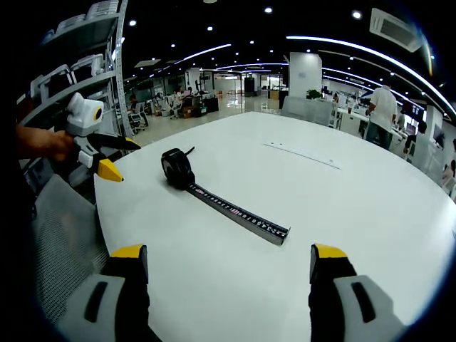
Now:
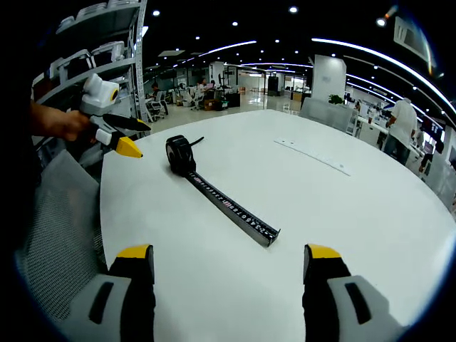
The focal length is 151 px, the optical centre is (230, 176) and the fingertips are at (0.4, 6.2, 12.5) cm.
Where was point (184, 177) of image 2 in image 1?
[184, 190]
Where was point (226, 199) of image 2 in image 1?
[232, 207]
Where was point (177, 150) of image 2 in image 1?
[175, 164]
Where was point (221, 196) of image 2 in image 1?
[228, 204]
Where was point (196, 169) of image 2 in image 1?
[195, 181]
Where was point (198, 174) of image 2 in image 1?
[199, 186]
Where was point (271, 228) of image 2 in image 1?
[282, 227]
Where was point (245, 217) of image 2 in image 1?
[255, 221]
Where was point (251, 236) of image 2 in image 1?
[263, 237]
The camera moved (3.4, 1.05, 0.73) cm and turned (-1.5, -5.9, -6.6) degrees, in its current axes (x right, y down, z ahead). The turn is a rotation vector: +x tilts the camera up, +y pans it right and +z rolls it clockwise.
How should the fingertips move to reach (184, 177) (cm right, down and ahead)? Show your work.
Same point in image 1: (184, 190)
Lens distortion: small
Without the rotation = (184, 190) rotated by (1.5, 5.9, 6.6) degrees = (200, 181)
Shift in x = 200 - 184 = 16 px
Pixels from centre = 200 - 230 = -30 px
Depth = (focal length · move right - pixels from centre · move ahead) / shift = (151 · 3.4 - (-30) · 0.73) / 16 = (513.4 - (-21.9)) / 16 = 535.3 / 16 = 33.5 cm
Right of the camera ≈ -10.5 cm
Down from the camera ≈ 0.3 cm
Offset = (right, down, depth) - fingertips = (-10.5, 0.3, 33.5) - (0.4, 6.2, 12.5) = (-10.9, -5.9, 21.0) cm
Would closing now pinch that exact spot? no
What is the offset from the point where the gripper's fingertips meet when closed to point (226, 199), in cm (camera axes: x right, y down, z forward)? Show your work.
Same point in image 1: (232, 207)
Lens distortion: small
Without the rotation = (232, 207) rotated by (1.5, 5.9, 6.6) degrees = (244, 204)
Shift in x = 244 - 226 = 18 px
Pixels from centre = 244 - 230 = 14 px
Depth = (focal length · move right - pixels from centre · move ahead) / shift = (151 · 3.4 - 14 · 0.73) / 18 = (513.4 - 10.22) / 18 = 503.18 / 18 = 28.0 cm
Right of the camera = (x - centre x) · depth / focal length = (226 - 230) · 28.0 / 151 = -0.7 cm
Down from the camera = (y - centre y) · depth / focal length = (199 - 176) · 28.0 / 151 = 4.3 cm
Offset = (right, down, depth) - fingertips = (-0.7, 4.3, 28.0) - (0.4, 6.2, 12.5) = (-1.1, -1.9, 15.5) cm
Would closing now pinch that exact spot? no
